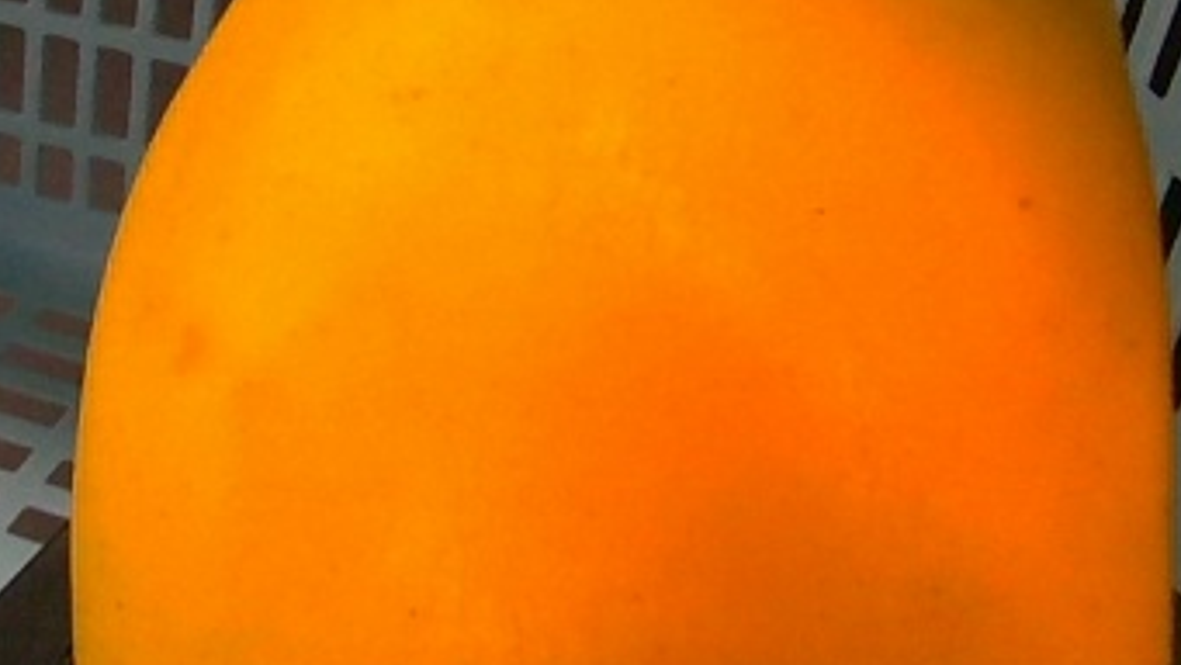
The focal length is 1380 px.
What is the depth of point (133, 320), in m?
0.071
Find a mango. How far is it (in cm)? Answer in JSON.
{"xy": [635, 368], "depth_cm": 6.1}
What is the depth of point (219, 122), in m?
0.070
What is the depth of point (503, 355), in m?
0.062
